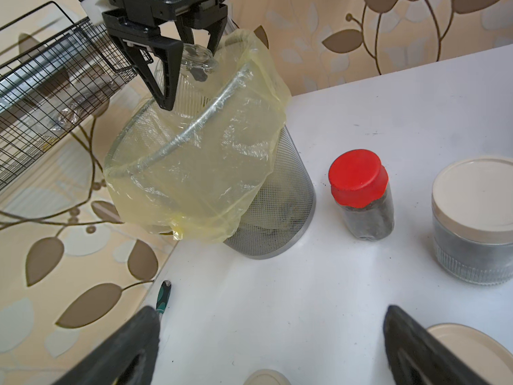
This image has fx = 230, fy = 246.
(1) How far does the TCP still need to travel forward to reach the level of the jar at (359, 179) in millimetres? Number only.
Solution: 184
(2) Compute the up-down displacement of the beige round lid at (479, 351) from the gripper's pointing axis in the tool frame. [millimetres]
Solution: 144 down
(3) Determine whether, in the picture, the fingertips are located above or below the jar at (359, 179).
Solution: below
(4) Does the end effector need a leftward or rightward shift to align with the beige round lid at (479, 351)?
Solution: right
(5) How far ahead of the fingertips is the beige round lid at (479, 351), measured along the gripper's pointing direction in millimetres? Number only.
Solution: 69
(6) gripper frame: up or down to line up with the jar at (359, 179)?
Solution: down
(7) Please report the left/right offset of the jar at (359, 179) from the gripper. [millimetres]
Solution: 104 right
